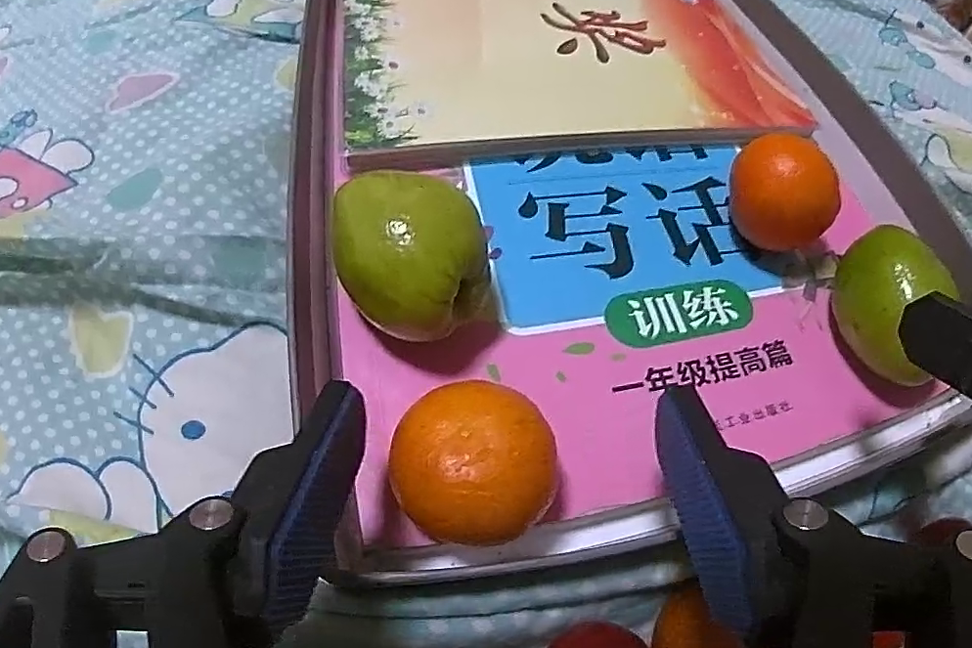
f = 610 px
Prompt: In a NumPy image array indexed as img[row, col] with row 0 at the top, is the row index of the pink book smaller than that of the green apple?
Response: no

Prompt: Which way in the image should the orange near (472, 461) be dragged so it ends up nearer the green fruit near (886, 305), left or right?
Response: right

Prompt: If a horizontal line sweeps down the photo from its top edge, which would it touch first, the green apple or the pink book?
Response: the green apple

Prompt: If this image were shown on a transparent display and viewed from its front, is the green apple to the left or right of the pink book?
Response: left

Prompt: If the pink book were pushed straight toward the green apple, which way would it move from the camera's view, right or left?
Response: left

